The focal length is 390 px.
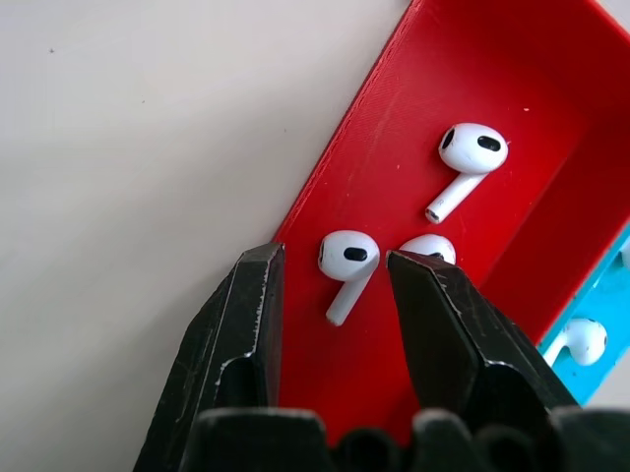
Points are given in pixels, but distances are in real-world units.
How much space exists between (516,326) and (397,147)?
0.07 metres

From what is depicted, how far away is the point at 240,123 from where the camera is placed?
0.333 ft

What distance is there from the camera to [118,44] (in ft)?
0.30

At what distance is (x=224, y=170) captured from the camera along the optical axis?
0.10m

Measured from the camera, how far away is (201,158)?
0.10 meters

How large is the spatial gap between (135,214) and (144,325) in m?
0.03

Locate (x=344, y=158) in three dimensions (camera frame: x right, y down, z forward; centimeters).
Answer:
(1.0, -2.2, 11.4)

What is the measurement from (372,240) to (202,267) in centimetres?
4.8

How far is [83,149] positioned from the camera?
0.10 metres

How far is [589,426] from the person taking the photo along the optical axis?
0.170 ft

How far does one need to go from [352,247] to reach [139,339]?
6.4 cm

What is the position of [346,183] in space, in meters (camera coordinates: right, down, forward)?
(0.011, -0.015, 0.115)

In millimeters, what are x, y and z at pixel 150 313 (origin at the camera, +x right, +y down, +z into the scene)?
(-44, 21, 106)

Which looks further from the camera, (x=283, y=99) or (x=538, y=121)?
(x=538, y=121)

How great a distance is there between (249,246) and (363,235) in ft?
0.10

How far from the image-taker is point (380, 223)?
12.1cm

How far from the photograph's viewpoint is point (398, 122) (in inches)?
4.51

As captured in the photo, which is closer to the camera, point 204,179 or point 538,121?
point 204,179

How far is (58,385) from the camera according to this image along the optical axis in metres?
0.10

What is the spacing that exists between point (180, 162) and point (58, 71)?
0.03m
